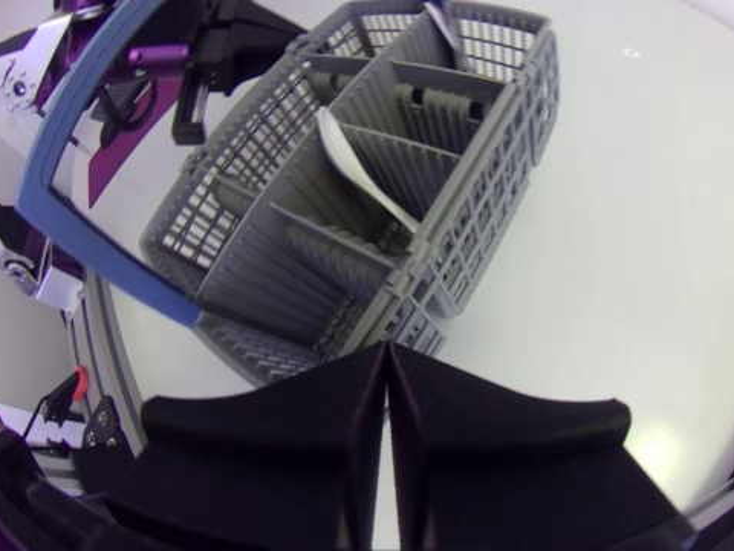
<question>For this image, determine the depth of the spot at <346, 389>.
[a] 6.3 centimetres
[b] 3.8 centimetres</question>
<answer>[a]</answer>
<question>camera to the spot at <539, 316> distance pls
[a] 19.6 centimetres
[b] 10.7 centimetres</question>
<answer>[a]</answer>
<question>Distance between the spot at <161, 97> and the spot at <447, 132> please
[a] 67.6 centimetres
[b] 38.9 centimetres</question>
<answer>[a]</answer>
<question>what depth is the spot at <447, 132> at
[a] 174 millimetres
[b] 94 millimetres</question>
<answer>[a]</answer>
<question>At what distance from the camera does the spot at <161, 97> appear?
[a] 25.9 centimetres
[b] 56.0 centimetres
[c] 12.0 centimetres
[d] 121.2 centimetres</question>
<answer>[b]</answer>
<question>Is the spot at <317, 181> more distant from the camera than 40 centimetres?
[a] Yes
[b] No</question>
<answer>[b]</answer>
